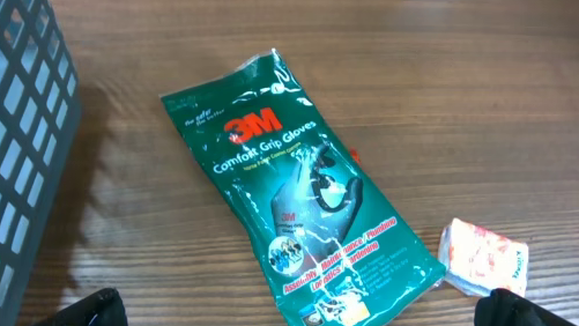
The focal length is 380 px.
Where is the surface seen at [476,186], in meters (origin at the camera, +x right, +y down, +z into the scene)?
(0.198, 0.025, 0.385)

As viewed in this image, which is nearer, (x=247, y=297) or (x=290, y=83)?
(x=247, y=297)

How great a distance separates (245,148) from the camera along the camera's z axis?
365 mm

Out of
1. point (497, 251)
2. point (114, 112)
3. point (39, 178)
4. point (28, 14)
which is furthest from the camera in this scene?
point (114, 112)

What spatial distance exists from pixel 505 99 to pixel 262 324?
0.390 metres

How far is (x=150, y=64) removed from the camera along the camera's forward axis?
0.434 metres

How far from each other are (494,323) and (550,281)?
1.069ft

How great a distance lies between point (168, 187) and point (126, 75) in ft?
0.495

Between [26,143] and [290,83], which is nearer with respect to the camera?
[26,143]

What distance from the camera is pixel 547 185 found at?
39.3 centimetres

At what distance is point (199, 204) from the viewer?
1.155ft

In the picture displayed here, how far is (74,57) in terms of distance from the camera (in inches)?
16.95

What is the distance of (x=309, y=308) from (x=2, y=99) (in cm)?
25.5

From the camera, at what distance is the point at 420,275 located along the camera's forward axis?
30.5 cm

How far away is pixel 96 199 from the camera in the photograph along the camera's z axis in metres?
0.346

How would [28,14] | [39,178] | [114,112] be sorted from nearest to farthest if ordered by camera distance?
1. [28,14]
2. [39,178]
3. [114,112]

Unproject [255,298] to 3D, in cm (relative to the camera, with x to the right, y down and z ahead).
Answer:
(-2.8, 11.4, 31.2)

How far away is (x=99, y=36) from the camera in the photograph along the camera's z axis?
45.1 centimetres

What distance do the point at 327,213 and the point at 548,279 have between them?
0.731ft

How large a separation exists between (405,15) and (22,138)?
0.468 meters

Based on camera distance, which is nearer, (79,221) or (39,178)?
(39,178)

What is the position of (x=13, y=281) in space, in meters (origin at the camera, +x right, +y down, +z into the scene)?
(-0.197, 0.085, 0.272)

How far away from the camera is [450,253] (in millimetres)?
320
